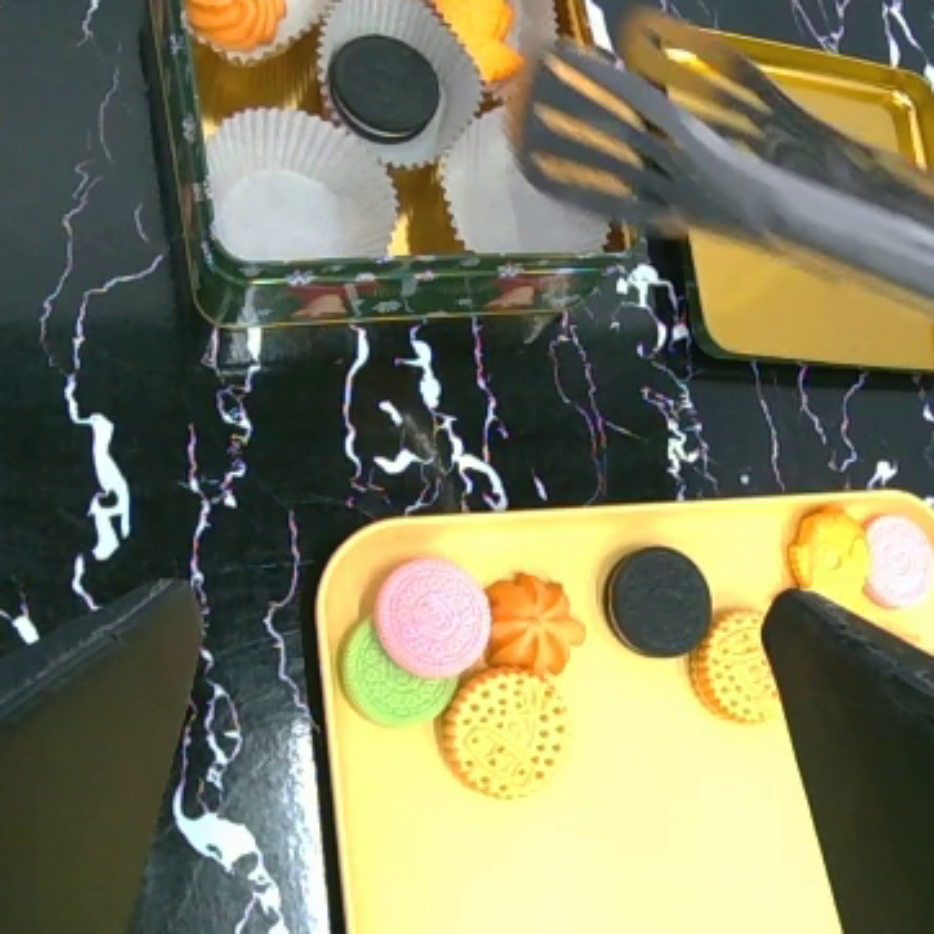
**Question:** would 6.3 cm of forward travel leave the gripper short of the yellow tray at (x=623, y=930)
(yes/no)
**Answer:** no

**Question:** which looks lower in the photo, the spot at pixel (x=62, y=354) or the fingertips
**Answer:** the fingertips

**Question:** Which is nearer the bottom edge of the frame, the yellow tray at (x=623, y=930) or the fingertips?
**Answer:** the yellow tray at (x=623, y=930)

